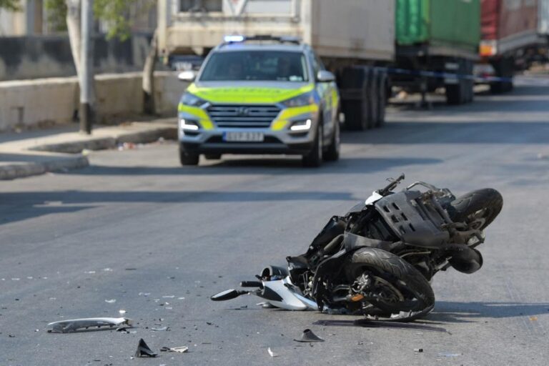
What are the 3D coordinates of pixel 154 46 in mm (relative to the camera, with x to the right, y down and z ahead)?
(-2692, -3043, 53531)

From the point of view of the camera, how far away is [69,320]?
44.4ft

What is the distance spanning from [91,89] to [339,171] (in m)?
11.2

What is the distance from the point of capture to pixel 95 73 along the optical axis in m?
73.9

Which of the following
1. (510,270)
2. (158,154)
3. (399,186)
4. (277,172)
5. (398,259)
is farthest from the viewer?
(158,154)

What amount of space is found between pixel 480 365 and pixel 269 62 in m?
24.8

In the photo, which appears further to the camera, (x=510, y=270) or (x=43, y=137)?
(x=43, y=137)

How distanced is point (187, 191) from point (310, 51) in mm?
9255

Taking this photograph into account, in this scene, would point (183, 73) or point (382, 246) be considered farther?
point (183, 73)

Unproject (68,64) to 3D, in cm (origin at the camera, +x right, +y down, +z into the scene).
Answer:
(-625, -360, 7281)

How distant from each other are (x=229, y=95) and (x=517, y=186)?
605 cm

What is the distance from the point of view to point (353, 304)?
1362 cm

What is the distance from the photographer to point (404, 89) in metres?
71.0

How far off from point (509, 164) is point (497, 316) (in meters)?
20.7

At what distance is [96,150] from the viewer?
41.3 metres

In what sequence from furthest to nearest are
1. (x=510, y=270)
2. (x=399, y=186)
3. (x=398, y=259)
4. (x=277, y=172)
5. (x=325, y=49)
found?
(x=325, y=49) → (x=277, y=172) → (x=399, y=186) → (x=510, y=270) → (x=398, y=259)

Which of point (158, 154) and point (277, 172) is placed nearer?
point (277, 172)

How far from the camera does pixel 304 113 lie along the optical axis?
3391cm

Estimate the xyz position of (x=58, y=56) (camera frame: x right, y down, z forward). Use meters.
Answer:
(-6.48, -3.81, 72.00)

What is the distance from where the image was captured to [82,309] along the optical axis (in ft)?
47.2

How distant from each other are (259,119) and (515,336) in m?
20.9

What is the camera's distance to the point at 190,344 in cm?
1248

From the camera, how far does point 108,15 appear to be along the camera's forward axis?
2165 inches
